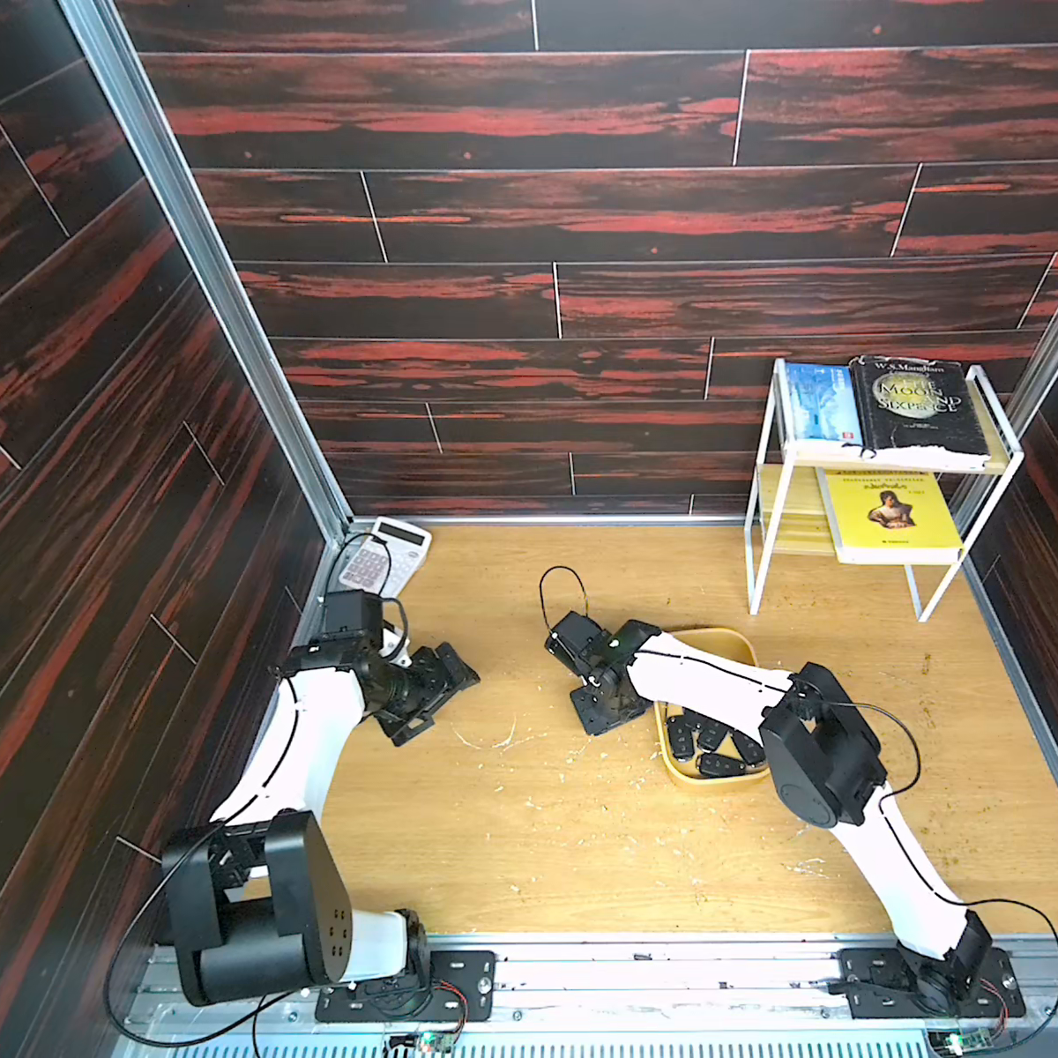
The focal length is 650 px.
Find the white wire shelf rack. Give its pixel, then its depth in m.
(894, 465), 0.834 m
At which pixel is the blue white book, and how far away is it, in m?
(822, 408), 0.891 m
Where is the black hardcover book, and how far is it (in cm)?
(900, 402), 89.0 cm
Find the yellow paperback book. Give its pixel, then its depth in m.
(875, 516), 0.972 m
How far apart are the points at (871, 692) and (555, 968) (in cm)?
60.0
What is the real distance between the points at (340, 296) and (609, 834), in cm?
83.0
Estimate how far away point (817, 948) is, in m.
0.793
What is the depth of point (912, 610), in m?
1.102
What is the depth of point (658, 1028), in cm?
73.2
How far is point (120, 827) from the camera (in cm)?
72.6
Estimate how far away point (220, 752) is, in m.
0.914
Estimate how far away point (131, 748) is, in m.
0.738
